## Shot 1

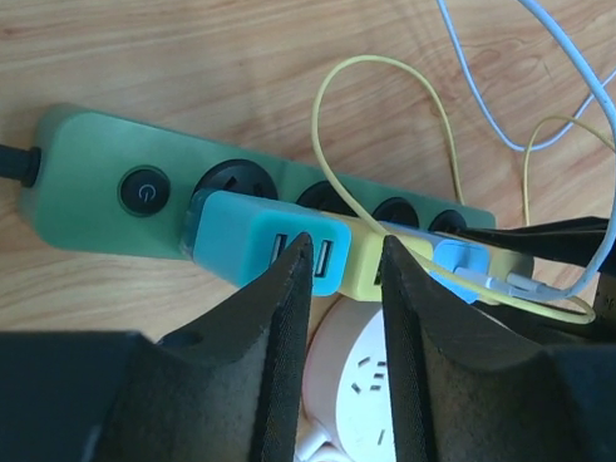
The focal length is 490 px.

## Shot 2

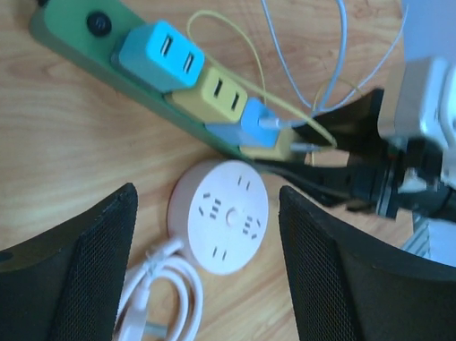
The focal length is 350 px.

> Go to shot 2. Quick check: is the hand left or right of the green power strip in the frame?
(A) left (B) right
(B) right
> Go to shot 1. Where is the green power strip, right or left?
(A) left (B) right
(A) left
